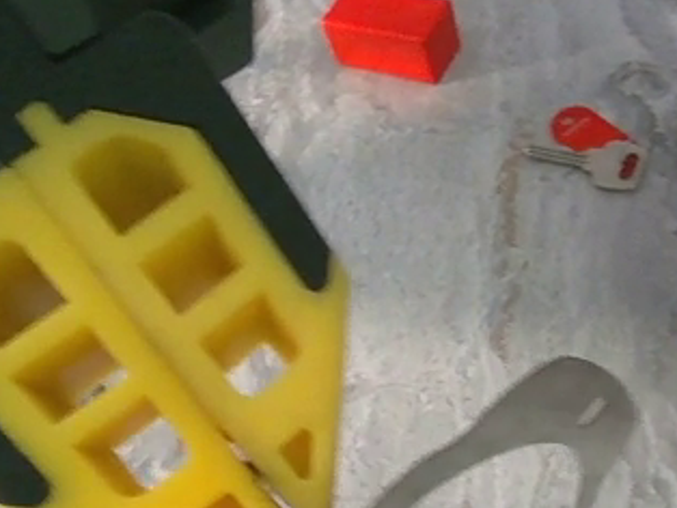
Q: As seen in the photo, which lies farther from the camera: the red key or pixel (143, 1)? Write 'can't see it' for anything that's not in the picture.
A: The farther one is the red key.
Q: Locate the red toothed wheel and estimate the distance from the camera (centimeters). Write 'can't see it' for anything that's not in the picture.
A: can't see it
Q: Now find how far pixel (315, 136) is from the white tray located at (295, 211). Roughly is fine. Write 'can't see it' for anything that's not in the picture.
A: can't see it
Q: Find a red block. Give the pixel, then the depth in centimeters. Write 'can't see it' for anything that's not in the picture.
A: (391, 31), 41 cm
Q: Compare pixel (615, 377) with pixel (50, 291): which one is closer to the camera?
A: Pixel (50, 291) is closer to the camera.
